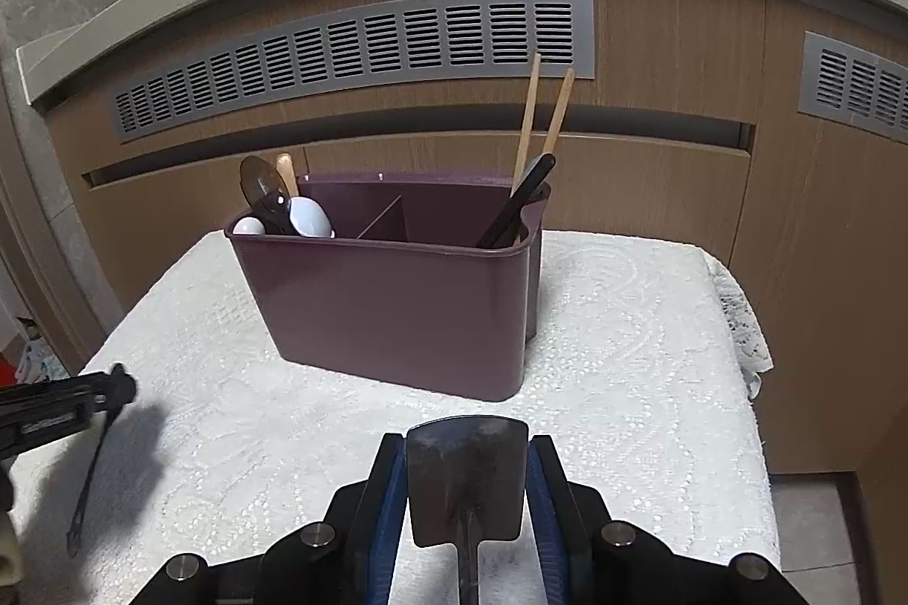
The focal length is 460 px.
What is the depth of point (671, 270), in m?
0.362
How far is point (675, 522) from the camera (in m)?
0.197
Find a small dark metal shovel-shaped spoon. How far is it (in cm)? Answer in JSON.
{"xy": [467, 466], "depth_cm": 10.6}
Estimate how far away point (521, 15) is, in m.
0.309
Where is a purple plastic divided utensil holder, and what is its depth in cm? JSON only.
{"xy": [396, 298], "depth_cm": 23.7}
